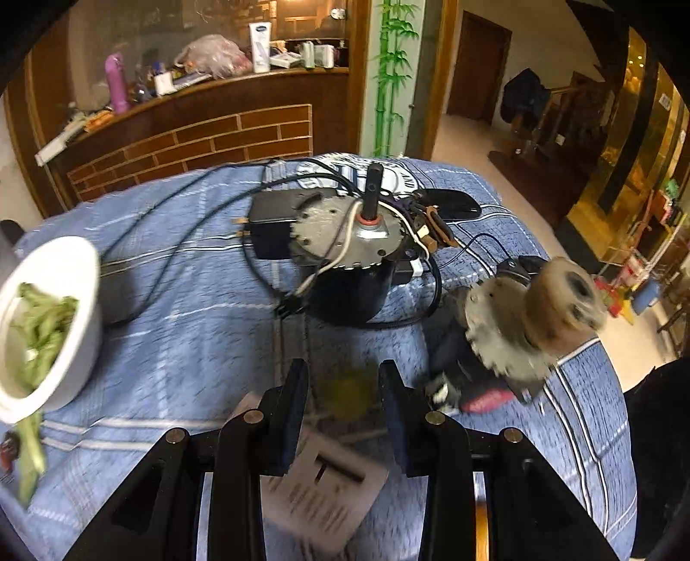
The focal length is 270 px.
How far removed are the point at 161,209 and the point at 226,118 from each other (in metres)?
0.54

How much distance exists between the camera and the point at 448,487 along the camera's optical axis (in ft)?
0.15

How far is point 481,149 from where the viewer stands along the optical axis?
2.37 m

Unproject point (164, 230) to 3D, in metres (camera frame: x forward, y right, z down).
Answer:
(0.203, -0.165, -0.063)

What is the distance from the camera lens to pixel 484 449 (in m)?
0.06

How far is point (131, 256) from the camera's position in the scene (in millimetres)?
183

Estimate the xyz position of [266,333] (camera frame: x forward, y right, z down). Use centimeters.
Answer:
(15.2, -4.4, 2.1)

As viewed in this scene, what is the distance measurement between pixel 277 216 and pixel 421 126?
0.84m

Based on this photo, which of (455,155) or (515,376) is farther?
(455,155)

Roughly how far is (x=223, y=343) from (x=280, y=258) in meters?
0.07

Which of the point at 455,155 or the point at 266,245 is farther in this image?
the point at 455,155

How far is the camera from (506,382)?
8.9cm

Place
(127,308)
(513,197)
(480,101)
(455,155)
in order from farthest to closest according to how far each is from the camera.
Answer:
(480,101)
(455,155)
(513,197)
(127,308)

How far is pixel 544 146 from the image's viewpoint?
1814 mm

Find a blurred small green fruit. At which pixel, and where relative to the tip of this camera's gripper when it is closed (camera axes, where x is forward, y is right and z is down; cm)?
(347,395), offset (0.4, 0.3, 1.5)

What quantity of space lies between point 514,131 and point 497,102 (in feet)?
3.64

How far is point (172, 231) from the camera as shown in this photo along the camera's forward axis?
202 millimetres

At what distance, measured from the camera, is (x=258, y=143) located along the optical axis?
64.5 cm

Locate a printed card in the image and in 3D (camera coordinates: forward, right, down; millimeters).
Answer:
(319,488), at (103, -10, 91)
